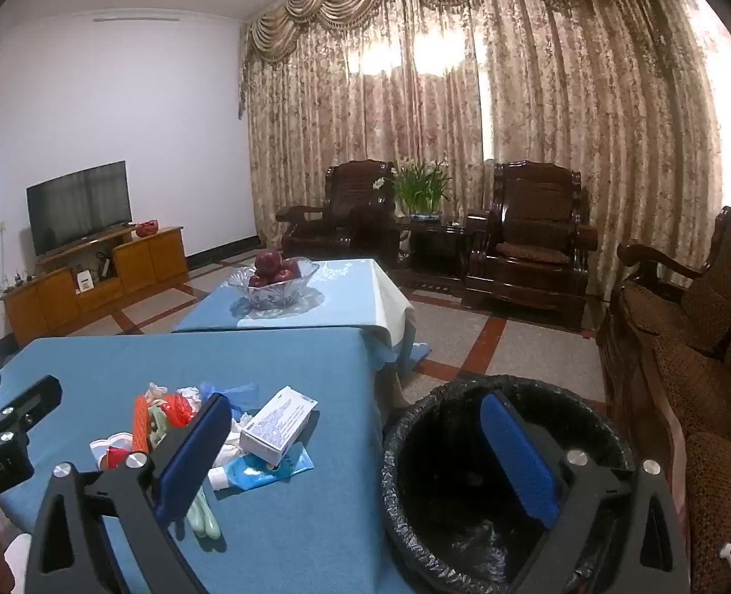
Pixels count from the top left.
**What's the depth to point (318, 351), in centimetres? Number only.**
60.8

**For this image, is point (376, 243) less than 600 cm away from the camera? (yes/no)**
yes

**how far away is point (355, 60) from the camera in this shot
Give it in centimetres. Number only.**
249.7

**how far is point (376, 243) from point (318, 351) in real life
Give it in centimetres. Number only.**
198.4

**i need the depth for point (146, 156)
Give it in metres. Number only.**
2.484

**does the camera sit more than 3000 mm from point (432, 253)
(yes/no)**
no

